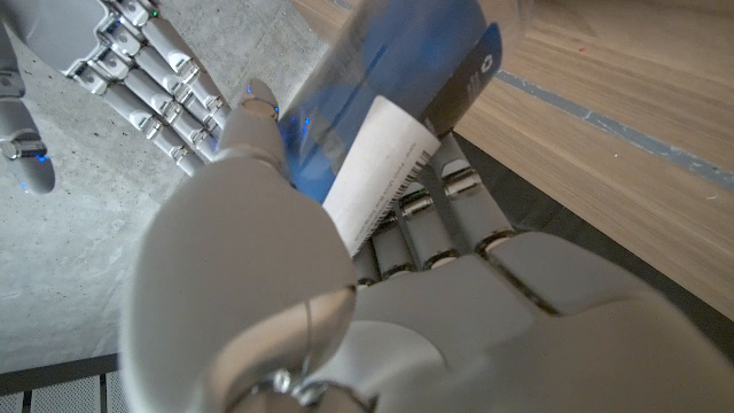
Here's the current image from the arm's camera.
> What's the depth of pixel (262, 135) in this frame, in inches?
3.2 in.
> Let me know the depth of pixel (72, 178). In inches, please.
Roughly 27.9 in from the viewpoint.
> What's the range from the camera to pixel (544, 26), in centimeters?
I'd say 18.1 cm.
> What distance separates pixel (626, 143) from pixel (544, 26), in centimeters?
~11.7 cm
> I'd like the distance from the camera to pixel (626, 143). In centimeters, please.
That's 21.1 cm.
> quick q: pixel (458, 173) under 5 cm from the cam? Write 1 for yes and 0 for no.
0
